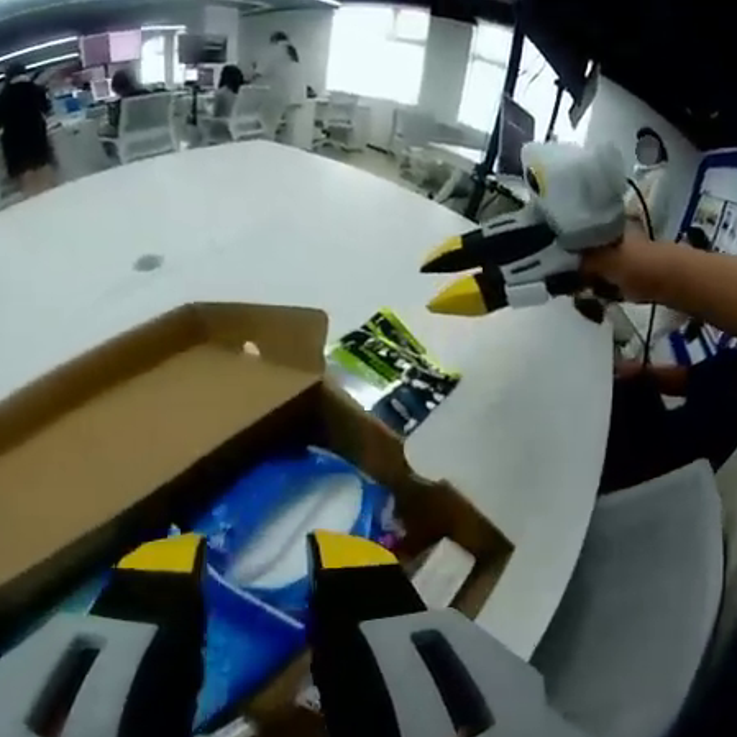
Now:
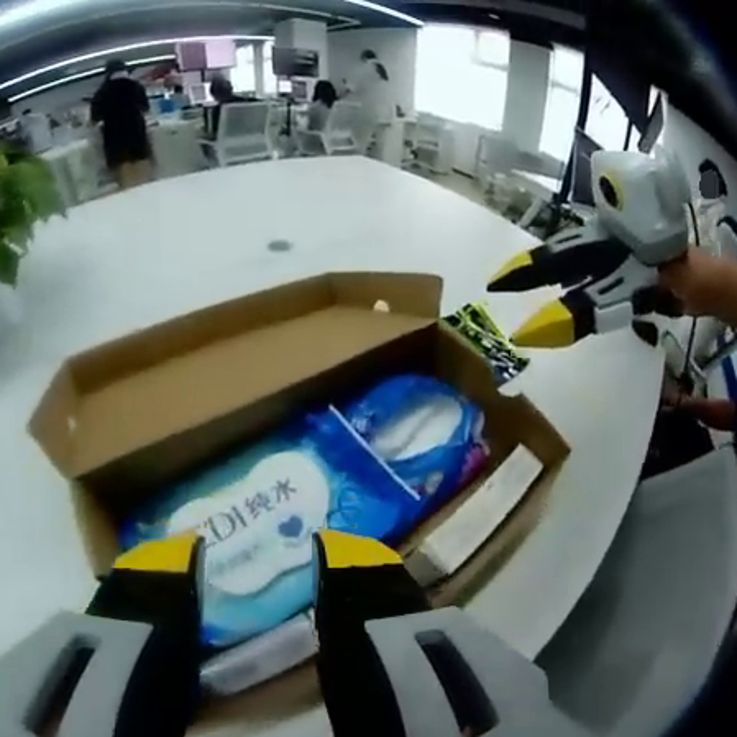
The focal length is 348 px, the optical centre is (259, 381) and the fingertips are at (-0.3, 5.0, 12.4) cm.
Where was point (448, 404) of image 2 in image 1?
[346, 483]
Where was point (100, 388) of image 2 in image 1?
out of view
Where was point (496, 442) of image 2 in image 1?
[413, 523]
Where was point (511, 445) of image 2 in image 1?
[433, 537]
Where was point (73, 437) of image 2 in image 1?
out of view
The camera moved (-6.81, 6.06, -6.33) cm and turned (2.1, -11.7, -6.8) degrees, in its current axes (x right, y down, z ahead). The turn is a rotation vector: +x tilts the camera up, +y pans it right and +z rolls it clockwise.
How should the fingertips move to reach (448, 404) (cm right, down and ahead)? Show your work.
In image 1: (346, 483)
Lens distortion: significant, but it mostly cancels in the depth
Without the rotation = (346, 483) rotated by (-2.1, 11.7, 6.8) degrees = (413, 520)
Parallax in y = 520 − 404 = 116 px
Pixels from centre = 520 − 381 = 139 px
Depth = (focal length × move down − pixels from centre × move ahead) ÷ parallax = (348 × 6.06 − 139 × (-6.33)) ÷ 116 = (2108.88 − (-879.87)) ÷ 116 = 2988.75 ÷ 116 = 25.8 cm
Right of the camera ≈ 15.8 cm
Down from the camera ≈ 2.0 cm
Offset = (right, down, depth) − fingertips = (15.8, 2.0, 25.8) − (-0.3, 5.0, 12.4) = (16.1, -3.0, 13.4) cm
Would closing now pinch that exact spot? no
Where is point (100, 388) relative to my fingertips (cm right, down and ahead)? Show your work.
In image 1: out of view, so can't triangulate
Estimated depth ≈ 30.6 cm
Right of the camera ≈ -15.0 cm
Down from the camera ≈ 0.7 cm
Offset = (right, down, depth) − fingertips = (-15.0, 0.7, 30.6) − (-0.3, 5.0, 12.4) = (-14.7, -4.3, 18.2) cm
Would closing now pinch that exact spot? no
